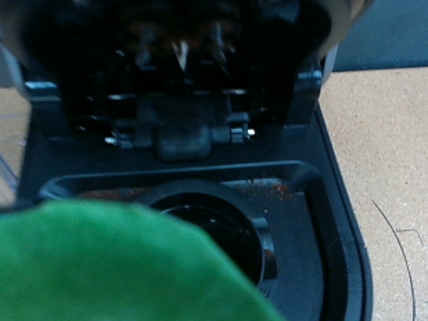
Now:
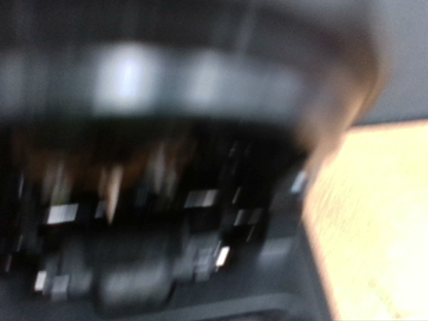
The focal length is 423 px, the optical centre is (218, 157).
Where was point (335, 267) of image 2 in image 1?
hidden
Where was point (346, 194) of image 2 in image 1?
[355, 130]
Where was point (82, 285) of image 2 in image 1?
[142, 148]
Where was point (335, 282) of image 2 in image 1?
hidden
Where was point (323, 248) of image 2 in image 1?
hidden
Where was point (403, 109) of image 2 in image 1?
[418, 52]
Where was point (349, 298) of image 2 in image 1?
hidden
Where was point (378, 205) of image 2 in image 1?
[384, 141]
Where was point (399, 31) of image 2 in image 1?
out of view
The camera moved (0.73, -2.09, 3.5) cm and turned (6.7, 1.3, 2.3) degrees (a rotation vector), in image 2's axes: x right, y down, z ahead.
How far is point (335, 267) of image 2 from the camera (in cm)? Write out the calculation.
Match in image 1: hidden, so can't triangulate
Depth ≈ 43.2 cm
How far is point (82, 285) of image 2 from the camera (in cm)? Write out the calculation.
Match in image 1: (142, 148)
Lens distortion: small
Corrected for the turn = (142, 148) rotated by (-6.7, -1.3, -2.3) degrees = (132, 201)
Shift in y = 201 - 285 = -84 px
Pixels from centre = 201 - 157 = 44 px
Depth = (focal length × move down - pixels from centre × move ahead) / shift = (423 × (-2.09) - 44 × 3.5) / (-84) = (-884.07 - 154) / (-84) = -1038.07 / (-84) = 12.4 cm
